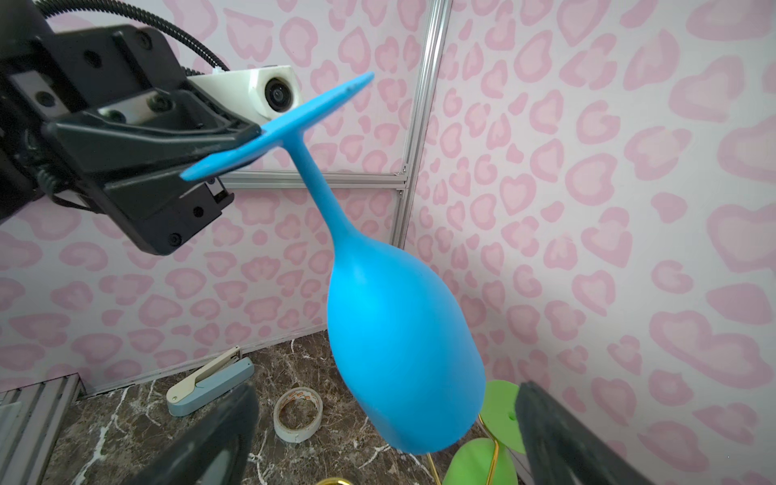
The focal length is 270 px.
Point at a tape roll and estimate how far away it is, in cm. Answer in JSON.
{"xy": [300, 393], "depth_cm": 57.3}
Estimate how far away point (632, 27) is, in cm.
36.6
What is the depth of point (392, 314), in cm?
12.6
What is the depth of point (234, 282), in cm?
64.4
